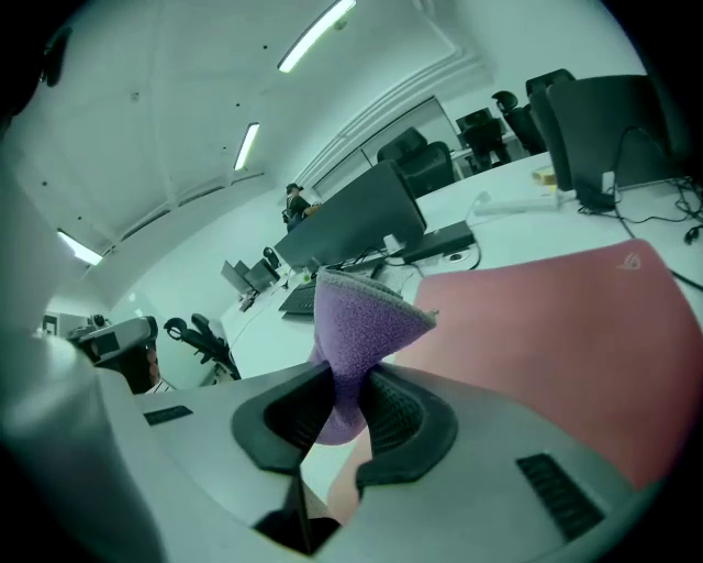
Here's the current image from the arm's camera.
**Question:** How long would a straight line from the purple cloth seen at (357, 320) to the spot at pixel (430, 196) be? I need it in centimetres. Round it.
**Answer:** 97 cm

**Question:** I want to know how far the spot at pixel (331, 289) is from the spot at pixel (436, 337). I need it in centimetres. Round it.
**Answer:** 20 cm

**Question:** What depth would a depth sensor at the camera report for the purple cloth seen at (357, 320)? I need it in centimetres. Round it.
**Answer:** 9 cm

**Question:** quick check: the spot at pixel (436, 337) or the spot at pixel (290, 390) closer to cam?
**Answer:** The spot at pixel (290, 390)

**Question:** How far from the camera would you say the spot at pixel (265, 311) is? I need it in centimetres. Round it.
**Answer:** 90 cm

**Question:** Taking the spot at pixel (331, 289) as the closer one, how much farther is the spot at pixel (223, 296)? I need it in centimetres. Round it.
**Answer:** 303 cm

